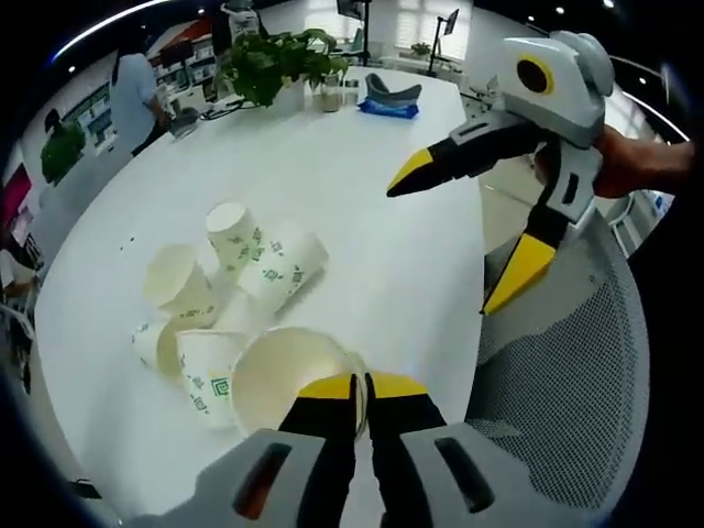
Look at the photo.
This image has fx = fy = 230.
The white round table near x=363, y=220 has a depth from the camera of 0.334 metres.
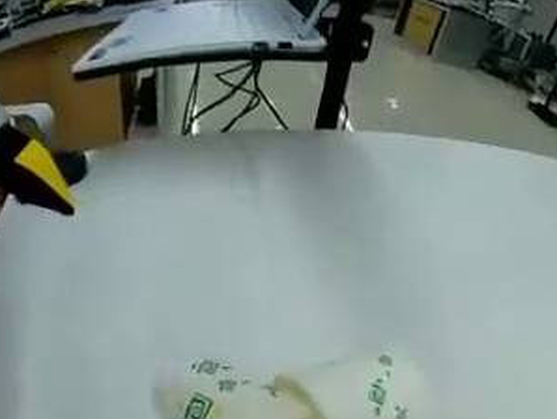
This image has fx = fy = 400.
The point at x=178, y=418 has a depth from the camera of 0.190 metres.
